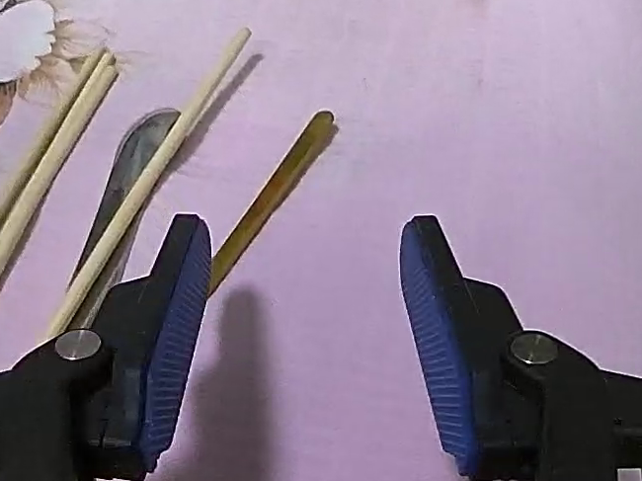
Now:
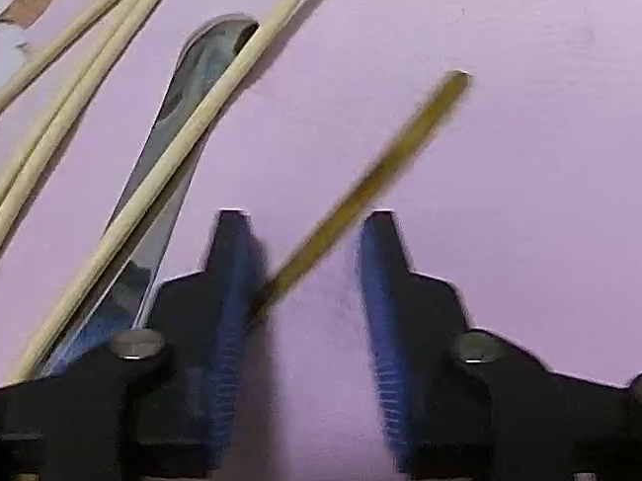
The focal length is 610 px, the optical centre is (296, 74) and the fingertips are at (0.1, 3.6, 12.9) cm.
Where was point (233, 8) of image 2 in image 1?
[162, 103]
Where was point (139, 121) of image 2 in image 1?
[88, 210]
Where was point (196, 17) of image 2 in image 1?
[131, 114]
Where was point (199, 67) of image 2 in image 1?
[135, 156]
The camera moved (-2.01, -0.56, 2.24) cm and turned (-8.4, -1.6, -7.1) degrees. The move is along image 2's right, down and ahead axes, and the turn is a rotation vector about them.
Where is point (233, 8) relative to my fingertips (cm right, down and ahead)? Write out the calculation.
Same point in image 1: (162, 103)
Lens distortion: small
With the camera's turn undone = (162, 103) rotated by (8.4, 1.6, 7.1) degrees = (182, -2)
Shift in x = 182 - 233 = -51 px
Pixels from centre = 182 - 296 = -114 px
Depth = (focal length * move right - pixels from centre * move ahead) / shift = (610 * (-2.01) - (-114) * 2.24) / (-51) = (-1226.1 - (-255.36)) / (-51) = -970.74 / (-51) = 19.0 cm
Right of the camera = (x - centre x) * depth / focal length = (233 - 296) * 19.0 / 610 = -2.0 cm
Down from the camera = (y - centre y) * depth / focal length = (8 - 74) * 19.0 / 610 = -2.1 cm
From the fingertips = (right, down, depth) - fingertips = (-2.0, -2.1, 19.0) - (0.1, 3.6, 12.9) = (-2.1, -5.7, 6.1) cm
Between the fingers? no
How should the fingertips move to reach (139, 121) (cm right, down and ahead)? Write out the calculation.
Same point in image 1: (88, 210)
Lens distortion: too large to triangulate
Depth by eye ~ 15.9 cm
Right of the camera = (x - centre x) * depth / focal length = (139 - 296) * 15.9 / 610 = -4.1 cm
Down from the camera = (y - centre y) * depth / focal length = (121 - 74) * 15.9 / 610 = 1.2 cm
From the fingertips = (right, down, depth) - fingertips = (-4.1, 1.2, 15.9) - (0.1, 3.6, 12.9) = (-4.2, -2.4, 3.0) cm
Between the fingers? no
